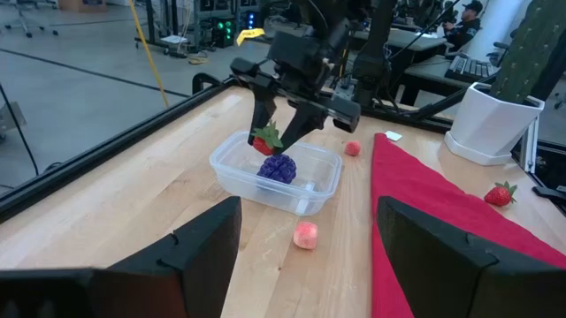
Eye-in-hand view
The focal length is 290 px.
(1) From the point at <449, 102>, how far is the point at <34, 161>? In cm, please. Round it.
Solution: around 213 centimetres
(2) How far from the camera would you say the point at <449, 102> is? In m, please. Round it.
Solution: around 0.69 metres
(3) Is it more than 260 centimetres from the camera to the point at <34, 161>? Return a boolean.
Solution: false
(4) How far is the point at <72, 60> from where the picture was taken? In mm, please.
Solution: around 3416 millimetres
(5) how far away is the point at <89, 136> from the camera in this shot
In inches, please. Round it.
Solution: around 83 inches
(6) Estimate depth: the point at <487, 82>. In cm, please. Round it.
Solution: around 63 centimetres
